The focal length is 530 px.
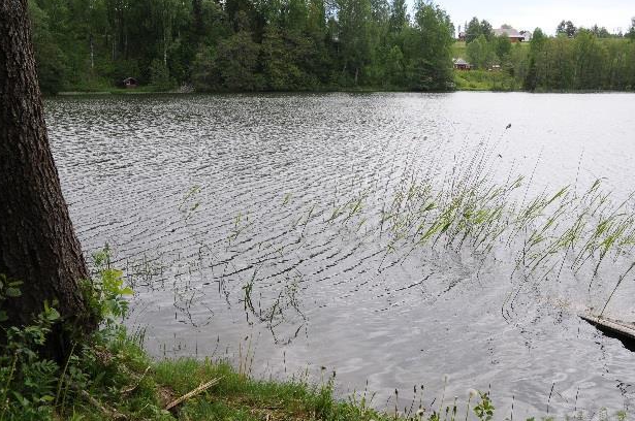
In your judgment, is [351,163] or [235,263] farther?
[351,163]

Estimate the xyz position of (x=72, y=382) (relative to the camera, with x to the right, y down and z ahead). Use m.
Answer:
(-2.66, 1.87, 5.74)

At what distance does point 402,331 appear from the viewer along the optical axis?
11.4 m

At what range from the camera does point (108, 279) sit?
6.35 m

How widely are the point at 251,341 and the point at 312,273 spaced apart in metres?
4.02

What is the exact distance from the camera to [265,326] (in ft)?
37.0

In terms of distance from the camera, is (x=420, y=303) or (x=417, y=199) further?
(x=417, y=199)

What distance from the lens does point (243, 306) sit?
1213 cm

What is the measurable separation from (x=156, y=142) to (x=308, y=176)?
14.1 m

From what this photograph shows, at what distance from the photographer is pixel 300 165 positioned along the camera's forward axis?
94.5ft

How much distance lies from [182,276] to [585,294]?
10.5 m

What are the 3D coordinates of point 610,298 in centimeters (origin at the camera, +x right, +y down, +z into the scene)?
(748, 225, 1338)

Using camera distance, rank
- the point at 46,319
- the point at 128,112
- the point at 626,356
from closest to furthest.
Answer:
the point at 46,319 → the point at 626,356 → the point at 128,112

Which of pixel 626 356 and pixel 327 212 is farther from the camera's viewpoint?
pixel 327 212

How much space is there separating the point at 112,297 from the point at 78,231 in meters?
11.6

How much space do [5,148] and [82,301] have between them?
192cm

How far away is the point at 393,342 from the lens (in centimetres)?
1090

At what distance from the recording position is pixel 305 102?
74.2m

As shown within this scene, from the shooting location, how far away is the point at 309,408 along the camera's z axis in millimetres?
7164

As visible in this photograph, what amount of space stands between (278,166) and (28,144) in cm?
2285

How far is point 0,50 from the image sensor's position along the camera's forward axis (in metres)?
5.29

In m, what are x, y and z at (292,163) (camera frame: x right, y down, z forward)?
(-1.38, -2.63, 29.32)

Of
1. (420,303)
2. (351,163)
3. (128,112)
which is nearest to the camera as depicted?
(420,303)
